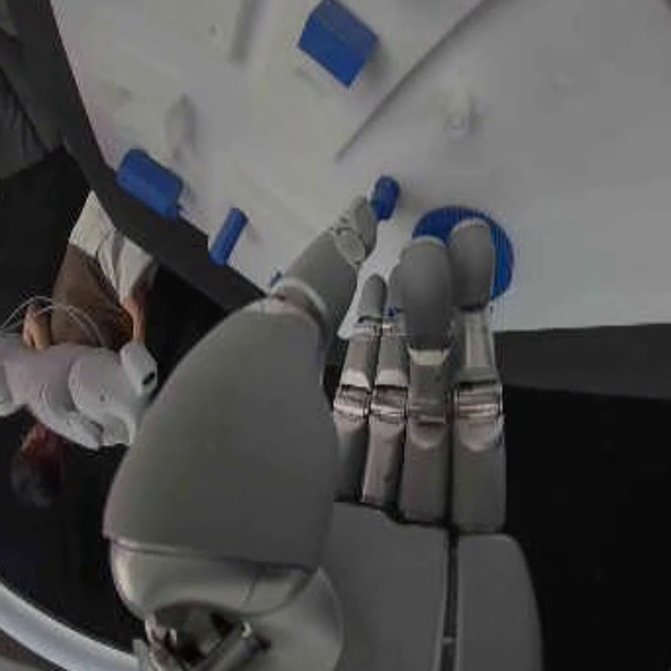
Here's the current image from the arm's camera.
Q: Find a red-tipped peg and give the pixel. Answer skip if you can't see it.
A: skip
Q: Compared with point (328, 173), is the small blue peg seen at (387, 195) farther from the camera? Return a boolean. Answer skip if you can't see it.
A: False
